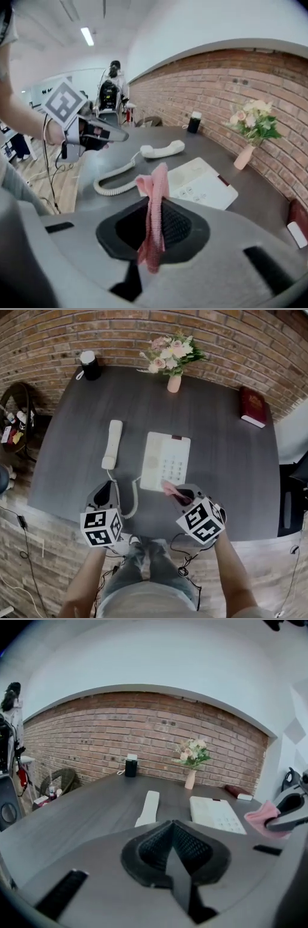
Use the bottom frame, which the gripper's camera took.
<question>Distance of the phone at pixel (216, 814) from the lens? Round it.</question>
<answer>22cm or so.</answer>
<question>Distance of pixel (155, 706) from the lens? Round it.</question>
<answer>64cm or so.</answer>
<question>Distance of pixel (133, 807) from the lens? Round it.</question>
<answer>32cm or so.</answer>
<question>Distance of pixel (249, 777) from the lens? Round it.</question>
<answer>62cm or so.</answer>
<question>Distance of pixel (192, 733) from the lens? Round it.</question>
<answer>64cm or so.</answer>
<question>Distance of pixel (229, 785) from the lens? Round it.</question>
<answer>63cm or so.</answer>
